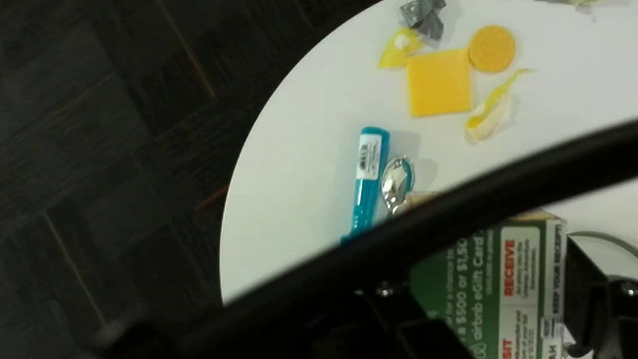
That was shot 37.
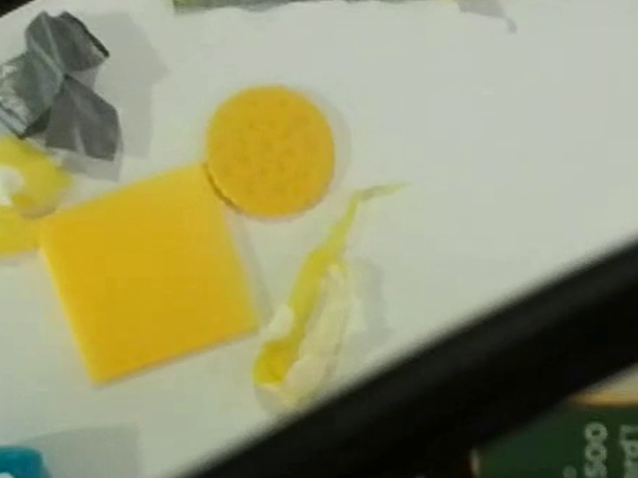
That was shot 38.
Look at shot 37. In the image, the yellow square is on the right.
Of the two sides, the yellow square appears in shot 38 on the left.
